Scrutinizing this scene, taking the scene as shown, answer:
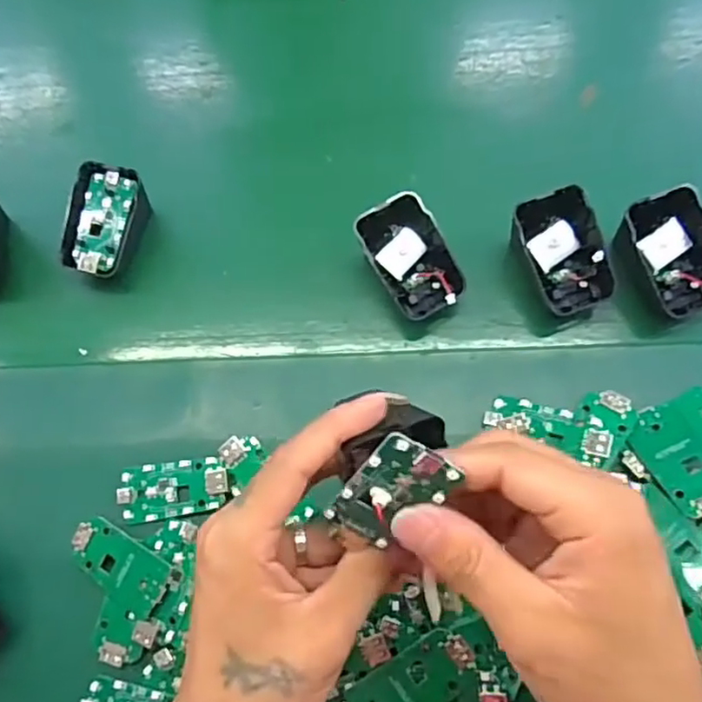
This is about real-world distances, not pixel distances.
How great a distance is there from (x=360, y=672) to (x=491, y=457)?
0.149 metres

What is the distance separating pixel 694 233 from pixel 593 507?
0.235 m

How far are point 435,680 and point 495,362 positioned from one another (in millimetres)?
172

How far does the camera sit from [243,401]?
1.223 ft

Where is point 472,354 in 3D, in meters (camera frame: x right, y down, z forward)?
(0.070, 0.003, 0.378)

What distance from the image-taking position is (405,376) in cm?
37.0

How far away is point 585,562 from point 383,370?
17.6 centimetres

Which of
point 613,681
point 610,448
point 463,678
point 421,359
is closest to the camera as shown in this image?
point 613,681

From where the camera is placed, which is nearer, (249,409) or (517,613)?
(517,613)

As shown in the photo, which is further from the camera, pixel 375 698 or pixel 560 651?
pixel 375 698

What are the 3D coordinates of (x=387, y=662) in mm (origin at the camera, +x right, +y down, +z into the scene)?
(17, 152, 308)

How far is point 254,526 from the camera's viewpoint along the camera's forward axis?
230 mm

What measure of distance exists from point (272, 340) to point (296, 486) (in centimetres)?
17.5

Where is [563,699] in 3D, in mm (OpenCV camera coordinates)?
(70, 116, 213)

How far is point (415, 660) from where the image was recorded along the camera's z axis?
12.09 inches

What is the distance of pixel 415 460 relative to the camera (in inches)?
8.88

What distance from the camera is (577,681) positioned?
0.211 meters

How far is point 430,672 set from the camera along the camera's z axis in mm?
305

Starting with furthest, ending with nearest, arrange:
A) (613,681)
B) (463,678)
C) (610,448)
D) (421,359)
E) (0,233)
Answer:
(0,233), (421,359), (610,448), (463,678), (613,681)

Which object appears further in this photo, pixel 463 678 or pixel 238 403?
pixel 238 403

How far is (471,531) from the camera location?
0.753ft

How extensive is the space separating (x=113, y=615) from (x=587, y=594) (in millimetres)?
247

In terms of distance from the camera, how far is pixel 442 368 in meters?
0.373
